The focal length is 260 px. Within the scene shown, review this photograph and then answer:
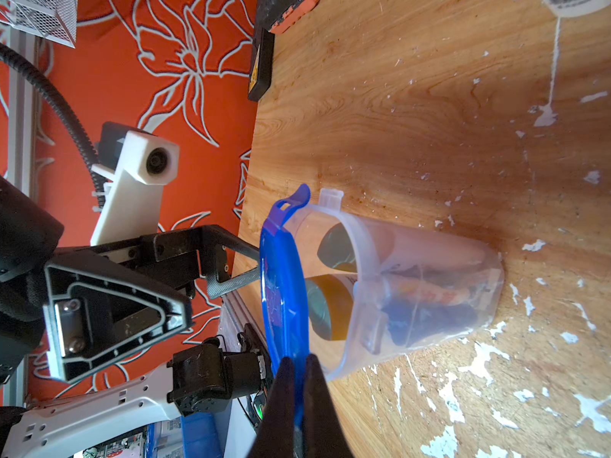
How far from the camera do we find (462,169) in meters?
0.205

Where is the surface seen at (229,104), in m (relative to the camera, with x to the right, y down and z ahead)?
(-0.193, -0.295, 0.640)

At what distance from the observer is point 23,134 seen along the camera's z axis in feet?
1.511

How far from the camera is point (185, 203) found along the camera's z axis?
632 mm

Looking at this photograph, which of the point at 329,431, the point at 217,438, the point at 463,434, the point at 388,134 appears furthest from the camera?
the point at 217,438

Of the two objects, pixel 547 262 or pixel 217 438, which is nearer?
pixel 547 262

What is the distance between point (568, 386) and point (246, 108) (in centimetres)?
70.2

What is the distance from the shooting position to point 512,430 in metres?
0.168

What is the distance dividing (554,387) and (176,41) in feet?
2.514

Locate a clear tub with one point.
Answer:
[418,286]

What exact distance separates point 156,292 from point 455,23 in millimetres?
297

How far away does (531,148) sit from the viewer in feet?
0.555

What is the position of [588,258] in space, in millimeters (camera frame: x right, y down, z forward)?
(156, 15, 145)

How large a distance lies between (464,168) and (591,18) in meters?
0.097

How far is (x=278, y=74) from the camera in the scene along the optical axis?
0.527 metres

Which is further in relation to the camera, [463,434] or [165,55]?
[165,55]

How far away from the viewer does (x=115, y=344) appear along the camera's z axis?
0.147 meters

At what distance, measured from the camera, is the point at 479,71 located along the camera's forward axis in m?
0.199
